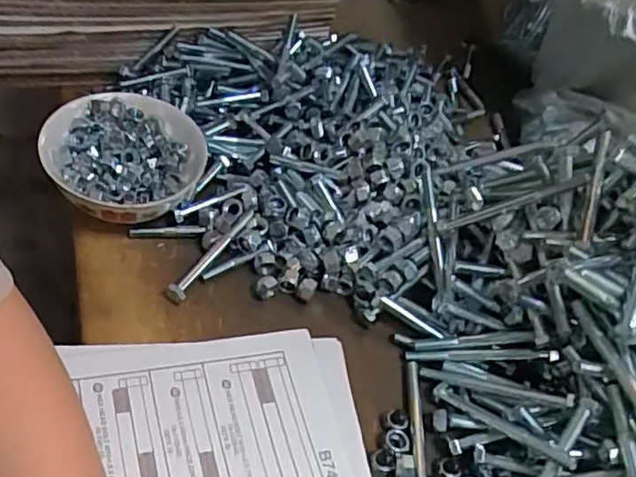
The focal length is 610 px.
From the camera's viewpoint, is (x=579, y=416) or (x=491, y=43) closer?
(x=579, y=416)

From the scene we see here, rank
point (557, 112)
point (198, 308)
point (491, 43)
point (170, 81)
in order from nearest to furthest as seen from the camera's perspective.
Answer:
point (198, 308) → point (170, 81) → point (557, 112) → point (491, 43)

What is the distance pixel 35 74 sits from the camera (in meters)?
0.568

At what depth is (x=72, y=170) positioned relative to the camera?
0.472 m

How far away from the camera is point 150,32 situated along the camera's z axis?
1.977 ft

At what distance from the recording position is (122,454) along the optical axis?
0.360 m

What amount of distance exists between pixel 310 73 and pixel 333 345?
29.4 cm

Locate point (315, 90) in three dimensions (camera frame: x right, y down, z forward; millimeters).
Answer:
(-8, -140, 627)

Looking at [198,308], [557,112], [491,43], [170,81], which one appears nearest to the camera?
[198,308]

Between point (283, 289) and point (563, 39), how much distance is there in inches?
16.25

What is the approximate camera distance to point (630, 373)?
0.429 metres

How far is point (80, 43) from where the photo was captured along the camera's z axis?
57.7cm

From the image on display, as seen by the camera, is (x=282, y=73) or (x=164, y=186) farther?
(x=282, y=73)

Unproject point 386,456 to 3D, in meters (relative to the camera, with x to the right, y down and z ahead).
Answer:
(0.046, 0.152, 0.417)

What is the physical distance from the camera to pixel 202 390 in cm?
40.4

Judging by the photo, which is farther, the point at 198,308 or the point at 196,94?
the point at 196,94

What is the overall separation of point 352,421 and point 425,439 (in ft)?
0.198

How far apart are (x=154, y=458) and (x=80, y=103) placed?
0.307 metres

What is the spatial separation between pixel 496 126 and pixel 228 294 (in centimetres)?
40.3

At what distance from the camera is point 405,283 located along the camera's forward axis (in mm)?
511

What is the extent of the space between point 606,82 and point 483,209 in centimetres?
27.7

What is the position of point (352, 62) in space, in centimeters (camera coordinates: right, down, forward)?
(2.8, -17.1, 65.8)

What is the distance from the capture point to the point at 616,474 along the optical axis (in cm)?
40.7
